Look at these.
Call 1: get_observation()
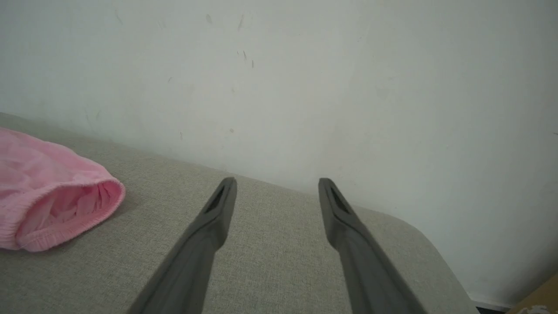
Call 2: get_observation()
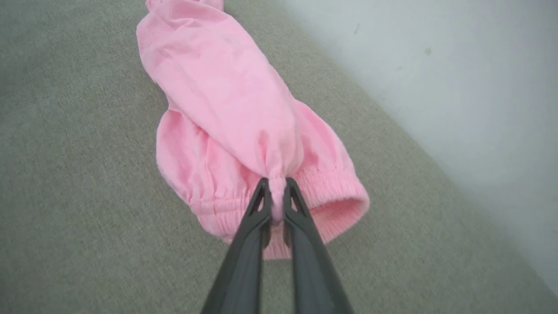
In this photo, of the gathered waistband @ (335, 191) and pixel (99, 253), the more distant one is pixel (99, 253).
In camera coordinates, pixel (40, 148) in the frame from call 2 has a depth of 189 mm.
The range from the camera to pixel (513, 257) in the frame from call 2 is 232 mm.
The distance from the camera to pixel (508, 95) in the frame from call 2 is 258 mm.
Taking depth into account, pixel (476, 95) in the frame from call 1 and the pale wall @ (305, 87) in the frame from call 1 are 327 mm apart.
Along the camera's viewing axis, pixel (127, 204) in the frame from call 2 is 176 mm out.
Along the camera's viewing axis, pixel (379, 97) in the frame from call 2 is 420 mm out.
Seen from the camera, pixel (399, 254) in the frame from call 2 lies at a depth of 202 mm.
